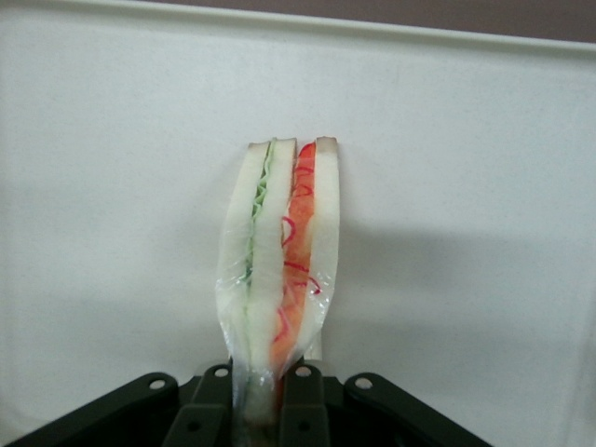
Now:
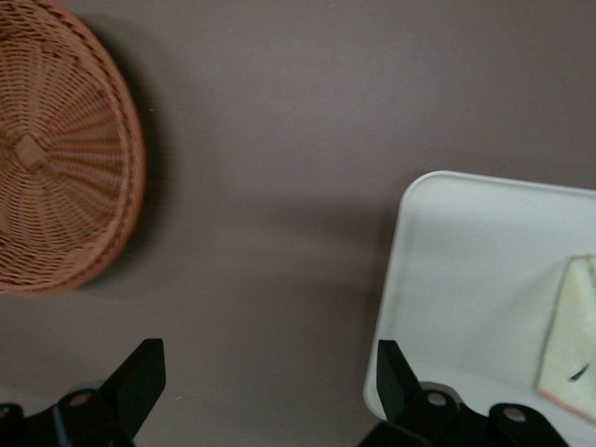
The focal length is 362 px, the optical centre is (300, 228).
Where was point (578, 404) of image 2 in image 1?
hidden
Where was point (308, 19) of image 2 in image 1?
out of view
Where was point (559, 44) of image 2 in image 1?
out of view
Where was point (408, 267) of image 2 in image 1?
[2, 186]
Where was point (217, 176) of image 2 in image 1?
out of view
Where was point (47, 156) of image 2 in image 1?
out of view
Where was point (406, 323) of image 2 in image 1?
[25, 287]
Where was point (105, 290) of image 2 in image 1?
out of view
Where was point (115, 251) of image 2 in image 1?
out of view
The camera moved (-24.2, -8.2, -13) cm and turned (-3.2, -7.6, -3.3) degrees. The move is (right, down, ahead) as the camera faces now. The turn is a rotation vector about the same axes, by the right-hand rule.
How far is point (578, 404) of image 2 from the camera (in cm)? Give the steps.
Same point in image 1: hidden, so can't triangulate
Estimated depth ≈ 35.4 cm
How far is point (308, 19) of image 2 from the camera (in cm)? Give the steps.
Same point in image 1: out of view, so can't triangulate
Estimated depth ≈ 31.7 cm
